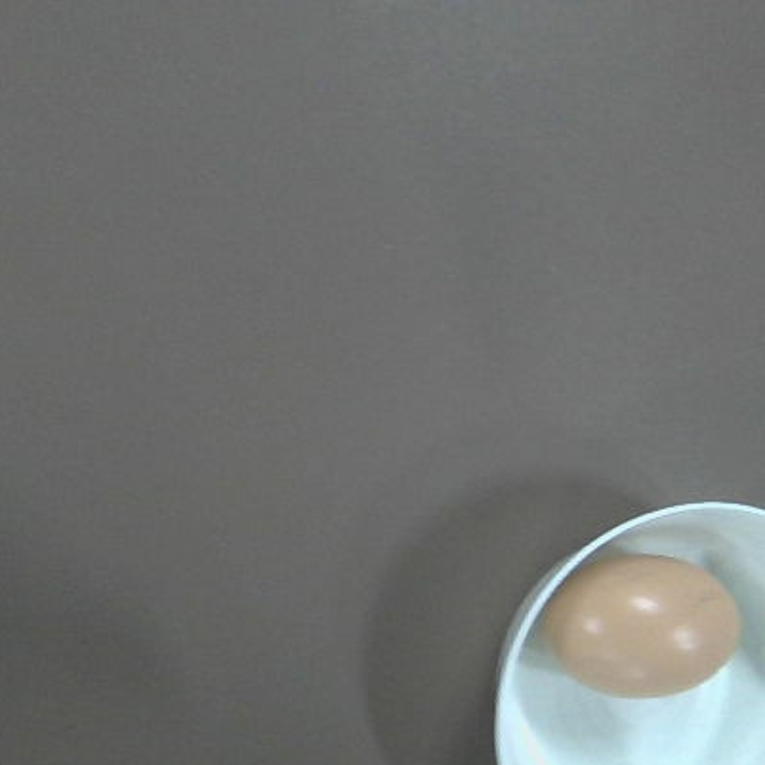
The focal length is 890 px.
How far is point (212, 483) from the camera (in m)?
0.277
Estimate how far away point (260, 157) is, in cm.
28.1
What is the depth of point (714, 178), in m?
0.304
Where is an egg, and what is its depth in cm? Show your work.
Location: (634, 624)
Endpoints: (540, 626), (739, 626)
Apparent size = 739 - 540 = 199 px
Real size ≈ 6.2 cm
Depth = focal length × real size / apparent size = 890 × 6.2 / 199 = 27.7 cm
